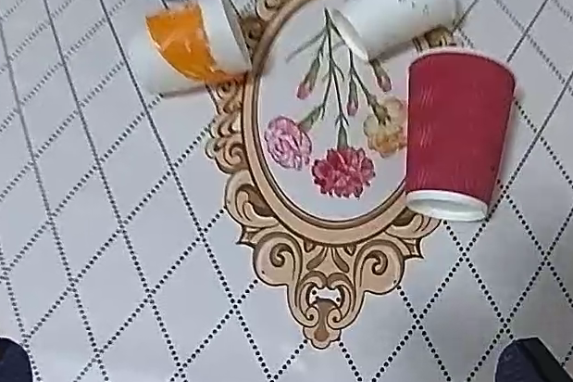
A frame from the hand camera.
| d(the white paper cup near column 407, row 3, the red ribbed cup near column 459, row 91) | 10.2 centimeters |
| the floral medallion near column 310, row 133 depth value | 47.7 centimeters |
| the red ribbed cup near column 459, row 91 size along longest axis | 13.0 centimeters |
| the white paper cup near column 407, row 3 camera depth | 44.7 centimeters |
